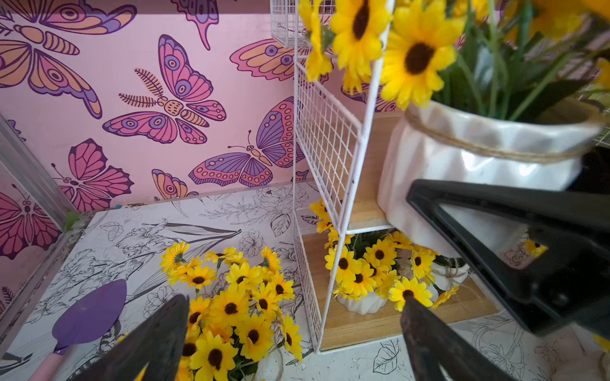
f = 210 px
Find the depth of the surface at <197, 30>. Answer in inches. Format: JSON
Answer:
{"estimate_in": 16.1}
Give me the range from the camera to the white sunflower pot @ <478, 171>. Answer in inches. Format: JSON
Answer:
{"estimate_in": 4.5}
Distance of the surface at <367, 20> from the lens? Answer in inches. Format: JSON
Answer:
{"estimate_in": 3.8}
